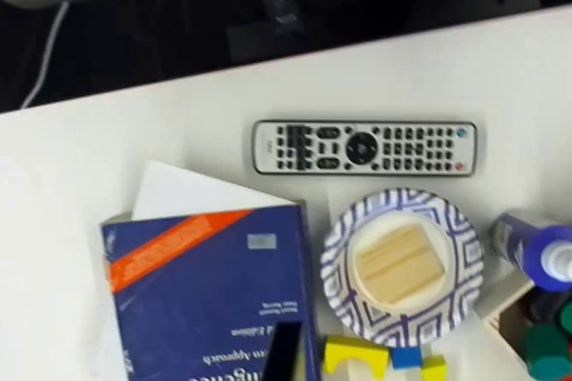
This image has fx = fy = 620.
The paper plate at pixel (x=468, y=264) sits 58 cm from the camera.
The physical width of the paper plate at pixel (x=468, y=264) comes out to 15 cm.
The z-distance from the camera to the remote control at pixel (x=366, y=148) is 59 cm.
